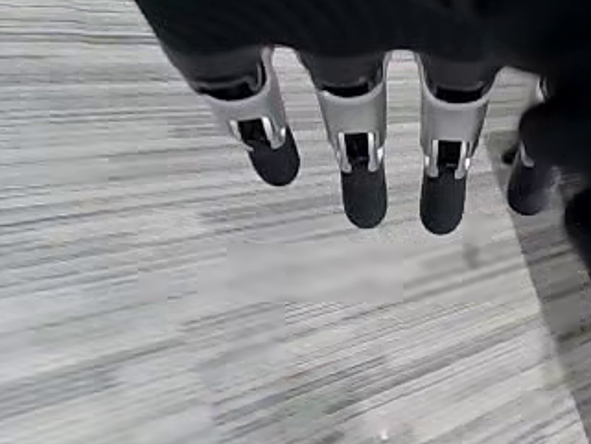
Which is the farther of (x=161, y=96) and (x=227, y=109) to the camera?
(x=161, y=96)

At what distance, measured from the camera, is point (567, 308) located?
868 mm

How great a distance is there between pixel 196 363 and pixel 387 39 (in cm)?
56.9

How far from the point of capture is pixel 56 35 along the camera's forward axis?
0.688m

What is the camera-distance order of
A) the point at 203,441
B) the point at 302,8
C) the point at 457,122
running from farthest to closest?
1. the point at 203,441
2. the point at 457,122
3. the point at 302,8

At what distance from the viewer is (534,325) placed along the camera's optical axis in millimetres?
824

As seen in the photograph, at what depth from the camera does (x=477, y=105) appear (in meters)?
0.141

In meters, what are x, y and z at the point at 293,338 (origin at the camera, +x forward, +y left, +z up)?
(0.659, 0.003, -0.134)

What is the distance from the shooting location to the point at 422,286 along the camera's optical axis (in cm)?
75.6

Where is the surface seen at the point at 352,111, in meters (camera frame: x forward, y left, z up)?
(0.153, -0.015, 0.028)

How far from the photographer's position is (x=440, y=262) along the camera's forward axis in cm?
78.4

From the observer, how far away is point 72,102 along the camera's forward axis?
66.8cm

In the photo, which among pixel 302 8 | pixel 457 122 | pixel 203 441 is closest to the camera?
pixel 302 8

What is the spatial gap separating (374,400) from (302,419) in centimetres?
9.6

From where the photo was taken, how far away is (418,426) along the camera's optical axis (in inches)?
26.92

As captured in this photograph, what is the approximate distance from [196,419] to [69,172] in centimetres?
27.5

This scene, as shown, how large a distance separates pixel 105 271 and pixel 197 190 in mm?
132

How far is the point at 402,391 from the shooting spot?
0.691 meters

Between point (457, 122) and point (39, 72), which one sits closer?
point (457, 122)

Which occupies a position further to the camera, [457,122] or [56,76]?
[56,76]

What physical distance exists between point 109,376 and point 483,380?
1.538 ft

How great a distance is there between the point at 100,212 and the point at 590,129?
624 millimetres

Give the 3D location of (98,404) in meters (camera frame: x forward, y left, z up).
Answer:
(0.569, 0.182, -0.174)
